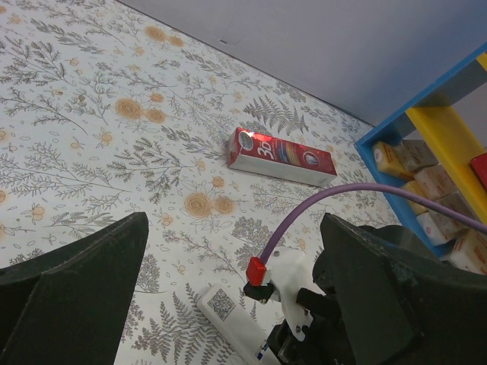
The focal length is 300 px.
teleop check: sideways distance from claw to the red carton seen at <254, 152>? A rough figure will do.
Answer:
From here, 27 millimeters to the right.
Project the fingertip-to-red carton seen at <254, 152> vector onto the approach axis: how long is it? A rough figure will do.
Answer:
Approximately 262 millimeters.
